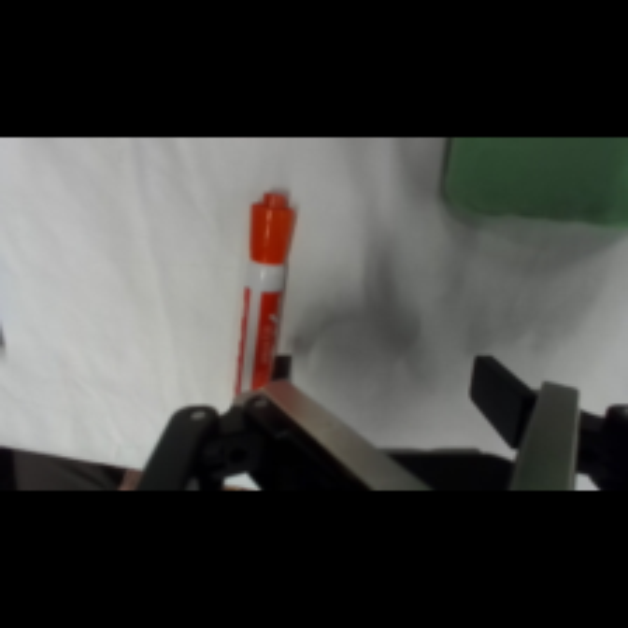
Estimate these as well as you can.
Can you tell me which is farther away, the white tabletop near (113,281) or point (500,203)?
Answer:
the white tabletop near (113,281)
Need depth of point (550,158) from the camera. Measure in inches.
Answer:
roughly 4.3 inches
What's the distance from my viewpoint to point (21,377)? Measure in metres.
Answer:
roughly 0.183 metres
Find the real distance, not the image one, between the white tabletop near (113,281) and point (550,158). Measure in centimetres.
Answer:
roughly 18.5 centimetres
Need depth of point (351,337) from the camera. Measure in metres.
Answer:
roughly 0.176 metres
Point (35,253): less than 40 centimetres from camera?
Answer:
yes
